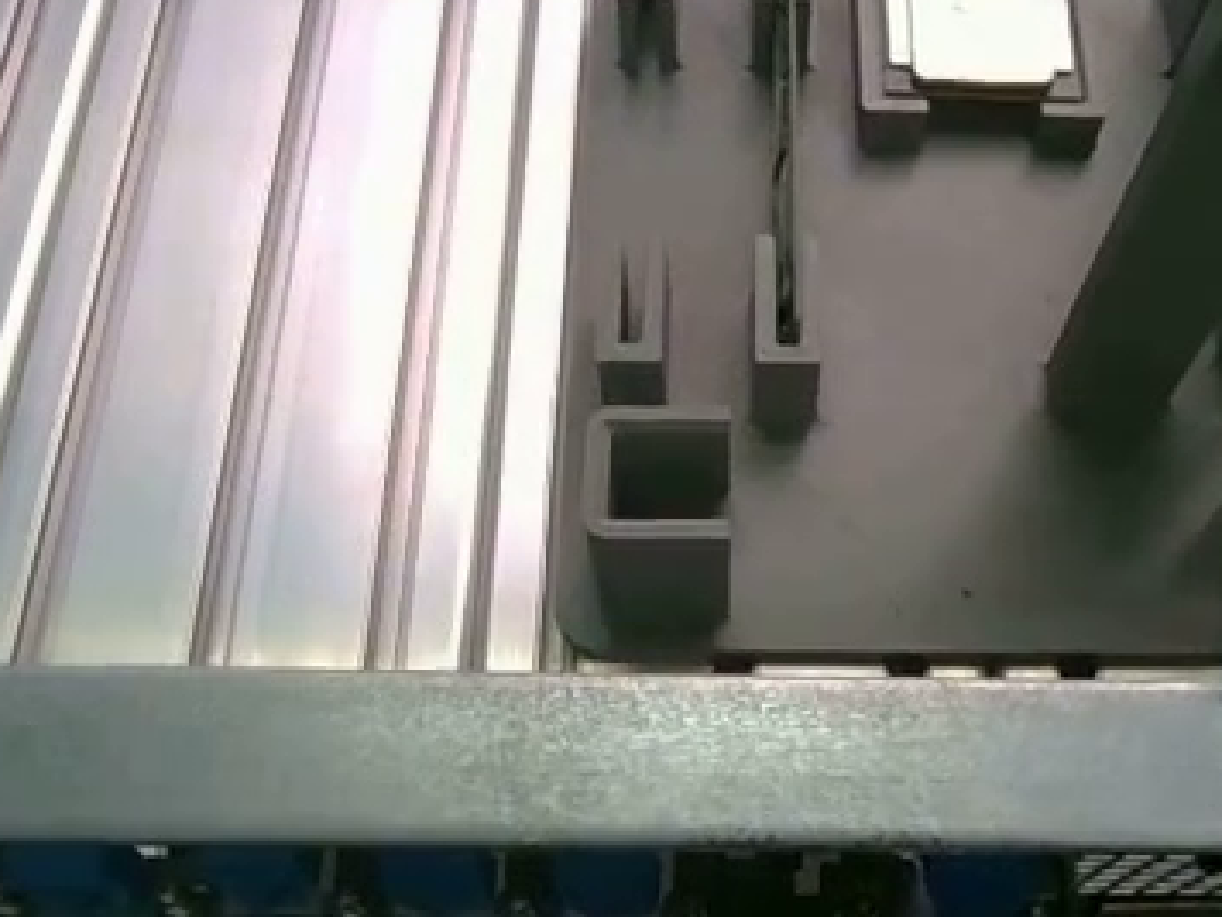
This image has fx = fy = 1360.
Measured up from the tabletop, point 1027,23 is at 23 mm.
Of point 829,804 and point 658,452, point 658,452 is lower.
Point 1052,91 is 17 mm above the tabletop.
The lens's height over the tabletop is 300 mm.
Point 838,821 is 176 mm above the tabletop.
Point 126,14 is 0 mm above the tabletop.
